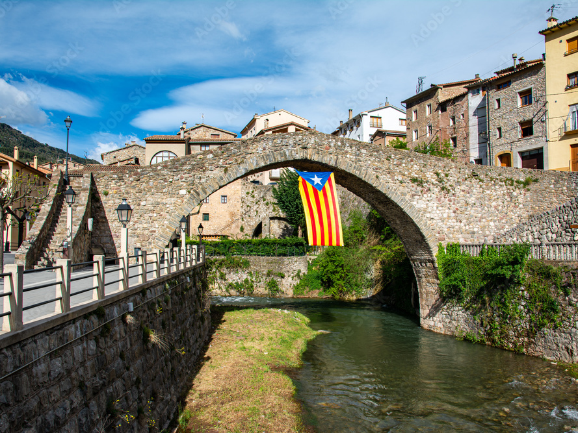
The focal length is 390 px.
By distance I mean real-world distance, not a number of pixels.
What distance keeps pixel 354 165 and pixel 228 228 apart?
1007 inches

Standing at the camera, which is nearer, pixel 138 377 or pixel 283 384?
pixel 138 377

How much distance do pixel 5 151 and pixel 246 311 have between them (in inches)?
2288

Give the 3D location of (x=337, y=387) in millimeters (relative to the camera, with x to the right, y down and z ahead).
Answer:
(1200, 4188, 9613)

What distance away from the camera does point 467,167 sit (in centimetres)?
1524

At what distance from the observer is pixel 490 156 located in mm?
29082

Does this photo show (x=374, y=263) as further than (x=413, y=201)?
Yes

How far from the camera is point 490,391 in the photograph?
9153 millimetres

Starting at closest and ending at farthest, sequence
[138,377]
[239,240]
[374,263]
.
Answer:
[138,377] → [374,263] → [239,240]

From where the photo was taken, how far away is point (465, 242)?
1473 cm

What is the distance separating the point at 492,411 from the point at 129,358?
734 cm

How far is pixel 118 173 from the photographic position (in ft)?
42.2

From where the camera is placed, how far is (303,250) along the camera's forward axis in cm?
2890

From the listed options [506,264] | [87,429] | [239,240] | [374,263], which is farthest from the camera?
[239,240]

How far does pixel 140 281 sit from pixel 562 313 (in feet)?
34.3

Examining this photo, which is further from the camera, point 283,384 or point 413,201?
point 413,201

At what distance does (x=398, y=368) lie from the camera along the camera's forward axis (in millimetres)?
10978

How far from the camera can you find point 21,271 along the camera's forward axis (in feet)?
11.7

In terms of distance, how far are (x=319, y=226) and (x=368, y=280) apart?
35.5ft

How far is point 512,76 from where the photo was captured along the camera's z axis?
2722 centimetres

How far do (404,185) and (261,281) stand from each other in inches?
587

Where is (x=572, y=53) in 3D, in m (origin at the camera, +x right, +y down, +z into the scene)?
(16.73, -9.63, 22.77)

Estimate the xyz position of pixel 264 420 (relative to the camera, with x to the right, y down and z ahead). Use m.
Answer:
(-0.46, 3.84, 7.42)
